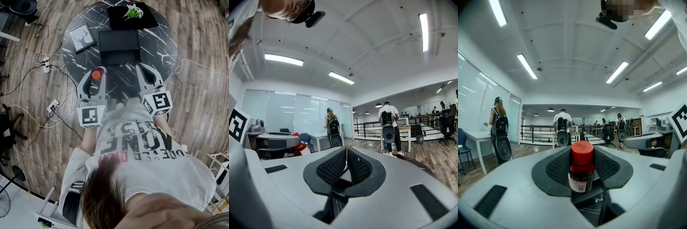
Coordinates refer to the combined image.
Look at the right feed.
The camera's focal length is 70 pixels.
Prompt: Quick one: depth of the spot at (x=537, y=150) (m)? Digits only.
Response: 2.497

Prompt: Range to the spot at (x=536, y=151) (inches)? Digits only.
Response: 93.8

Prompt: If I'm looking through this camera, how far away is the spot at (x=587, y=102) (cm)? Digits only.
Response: 355.2

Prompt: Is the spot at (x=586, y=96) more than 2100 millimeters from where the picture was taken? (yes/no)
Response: Yes

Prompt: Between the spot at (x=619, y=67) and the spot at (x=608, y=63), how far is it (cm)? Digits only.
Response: 103.5

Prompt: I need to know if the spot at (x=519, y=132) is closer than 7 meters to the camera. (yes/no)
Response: Yes

